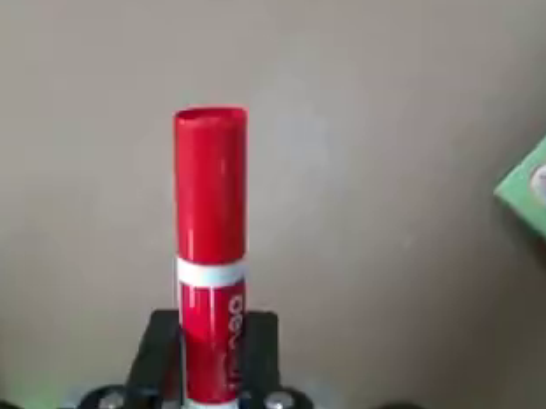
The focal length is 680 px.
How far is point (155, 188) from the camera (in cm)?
56.6
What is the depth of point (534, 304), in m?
0.44
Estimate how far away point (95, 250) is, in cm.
58.1
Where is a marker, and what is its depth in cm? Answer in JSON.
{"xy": [208, 134], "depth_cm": 13.6}
